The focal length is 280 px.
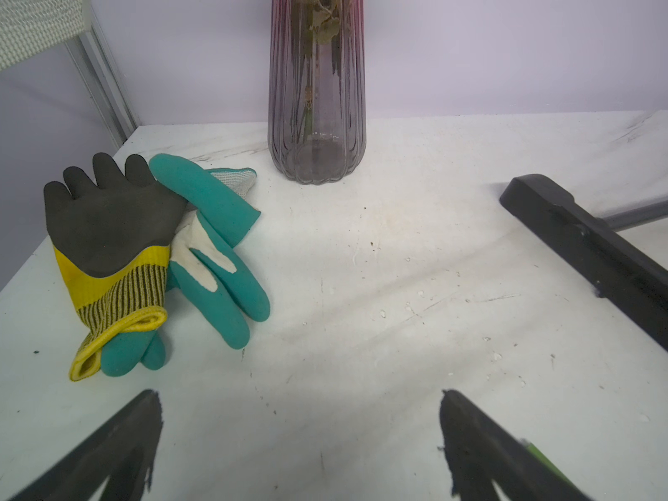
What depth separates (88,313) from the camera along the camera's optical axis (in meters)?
0.16

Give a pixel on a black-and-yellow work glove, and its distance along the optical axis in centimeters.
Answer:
(108, 225), 19.4 centimeters

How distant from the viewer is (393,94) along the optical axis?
0.40 m

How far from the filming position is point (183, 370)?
166 millimetres

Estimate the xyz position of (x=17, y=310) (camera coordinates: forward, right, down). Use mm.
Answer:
(184, -236, 42)

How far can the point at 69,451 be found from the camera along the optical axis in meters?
0.14

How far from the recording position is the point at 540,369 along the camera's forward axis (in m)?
0.18

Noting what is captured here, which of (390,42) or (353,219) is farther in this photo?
(390,42)

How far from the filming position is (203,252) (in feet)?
0.62

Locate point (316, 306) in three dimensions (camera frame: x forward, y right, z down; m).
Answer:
(0.198, -0.013, 0.037)

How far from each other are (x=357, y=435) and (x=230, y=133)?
347mm

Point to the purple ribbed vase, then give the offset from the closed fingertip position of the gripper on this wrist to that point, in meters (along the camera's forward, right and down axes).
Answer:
(316, 109), offset (0.146, -0.005, -0.163)

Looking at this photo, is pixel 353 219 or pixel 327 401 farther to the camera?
pixel 353 219

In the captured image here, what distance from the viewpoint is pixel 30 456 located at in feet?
0.43

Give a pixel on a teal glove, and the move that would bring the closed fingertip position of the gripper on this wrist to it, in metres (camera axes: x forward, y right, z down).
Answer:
(211,208), offset (0.107, -0.082, -0.079)

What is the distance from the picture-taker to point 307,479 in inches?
5.42

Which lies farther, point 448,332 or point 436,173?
point 436,173

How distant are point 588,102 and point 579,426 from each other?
0.44 m

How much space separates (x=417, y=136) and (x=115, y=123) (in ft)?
1.35

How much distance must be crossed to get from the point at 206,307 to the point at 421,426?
0.14 metres
